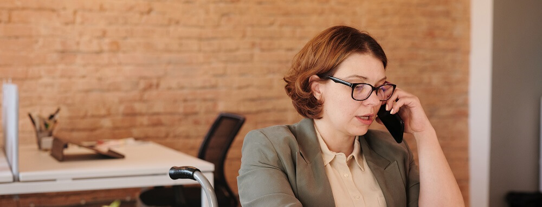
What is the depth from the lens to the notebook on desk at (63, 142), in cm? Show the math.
Opposite edges: (51, 141), (124, 157)
Physical span across the line of sight ≈ 37.4 cm
Span in pixels = sqrt((124 - 51)^2 + (157 - 141)^2) = 75 px
Focal length ≈ 560 px
Depth = focal length * physical span / span in pixels = 560 * 37.4 / 75 = 279.3 cm
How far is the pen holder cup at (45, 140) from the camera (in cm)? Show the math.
Opposite edges: (44, 131), (44, 150)
Physical span across the line of sight ≈ 11.1 cm
Span in pixels = 150 - 131 = 19 px
Depth = focal length * physical span / span in pixels = 560 * 11.1 / 19 = 327.2 cm
